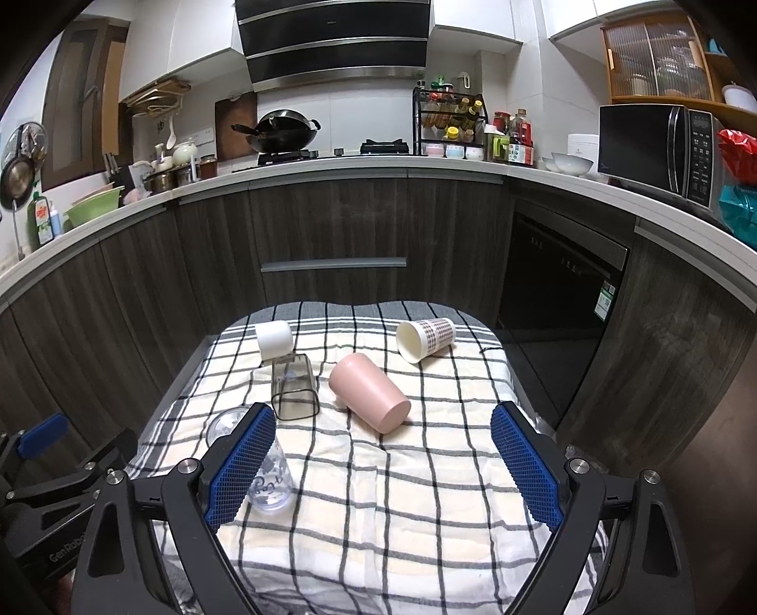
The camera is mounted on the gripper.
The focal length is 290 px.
Prompt: To end up at the dishwasher, does the patterned paper cup near (x=423, y=338) have to move farther from the camera or closer to it?
Options: closer | farther
Response: farther

Prompt: If the gripper picked up the dishwasher, would it bring it closer to the camera or farther from the camera to place it at the smoky square cup near (x=293, y=385)?
Options: closer | farther
Response: closer

Prompt: In this wrist-camera image, is the cloth near (x=401, y=496) closer to the camera than the dishwasher or farther from it?
Options: closer | farther
Response: closer

Prompt: For the patterned paper cup near (x=423, y=338), the stationary target, which direction must the dishwasher be moved horizontally in the image?
Options: left | right
Response: left

Prompt: Which way must the white cup near (x=274, y=338) move to reach the dishwasher, left or right?
Options: right | left
Response: right

Prompt: I'm trying to figure out the layout here. Is the cloth near (x=401, y=496) on the left or the right of the dishwasher in the photo?
Options: right | left
Response: left

Prompt: Is the patterned paper cup near (x=423, y=338) narrow enough relative to a 140 mm gripper opening?
Options: Yes | No
Response: Yes

Prompt: one word, left or right: which side of the smoky square cup near (x=293, y=385) is the patterned paper cup near (x=423, y=338) on in the picture?
Options: right | left
Response: right

